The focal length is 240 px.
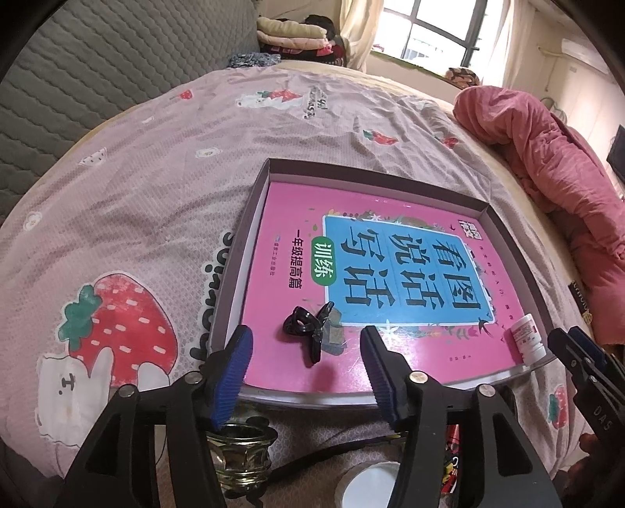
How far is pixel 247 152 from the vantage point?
28.8 centimetres

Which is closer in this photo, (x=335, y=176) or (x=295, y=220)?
(x=295, y=220)

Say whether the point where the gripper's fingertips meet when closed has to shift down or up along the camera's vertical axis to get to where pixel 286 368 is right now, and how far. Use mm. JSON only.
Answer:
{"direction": "down", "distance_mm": 26}

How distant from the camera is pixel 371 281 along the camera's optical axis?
187 millimetres

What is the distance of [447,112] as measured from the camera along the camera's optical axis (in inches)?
33.81

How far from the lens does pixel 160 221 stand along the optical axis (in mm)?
195

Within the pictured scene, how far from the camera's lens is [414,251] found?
21.6 cm

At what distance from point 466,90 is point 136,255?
1.19 metres

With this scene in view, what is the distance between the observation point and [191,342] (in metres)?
0.14

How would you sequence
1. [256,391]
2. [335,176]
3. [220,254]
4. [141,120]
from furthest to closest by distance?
1. [141,120]
2. [335,176]
3. [220,254]
4. [256,391]

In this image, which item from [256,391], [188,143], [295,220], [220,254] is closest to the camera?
[256,391]

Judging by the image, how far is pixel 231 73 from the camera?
0.56 metres

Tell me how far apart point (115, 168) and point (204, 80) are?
0.49 meters

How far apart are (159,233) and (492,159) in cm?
89.9

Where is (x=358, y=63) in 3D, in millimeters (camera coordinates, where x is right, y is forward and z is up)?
(469, 1644, 1949)

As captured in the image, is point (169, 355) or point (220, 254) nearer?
point (169, 355)

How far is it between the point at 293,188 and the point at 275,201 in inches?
1.19

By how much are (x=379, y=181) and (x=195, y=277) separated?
21.4 centimetres

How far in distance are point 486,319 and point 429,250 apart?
0.09 m

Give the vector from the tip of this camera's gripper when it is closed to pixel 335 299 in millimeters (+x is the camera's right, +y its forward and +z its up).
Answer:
(19, 43, 12)

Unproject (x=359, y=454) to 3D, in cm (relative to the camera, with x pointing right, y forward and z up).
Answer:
(3.2, 11.4, -11.6)

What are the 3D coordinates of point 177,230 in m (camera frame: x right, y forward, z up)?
(-0.119, 0.194, 0.034)

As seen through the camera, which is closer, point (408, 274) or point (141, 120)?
point (408, 274)

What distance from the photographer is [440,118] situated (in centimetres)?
52.1

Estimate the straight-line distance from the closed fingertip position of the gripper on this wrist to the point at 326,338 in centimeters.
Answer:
2.9

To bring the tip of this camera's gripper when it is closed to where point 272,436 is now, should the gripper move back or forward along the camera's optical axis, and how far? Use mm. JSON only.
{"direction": "back", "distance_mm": 32}

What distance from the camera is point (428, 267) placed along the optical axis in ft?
0.67
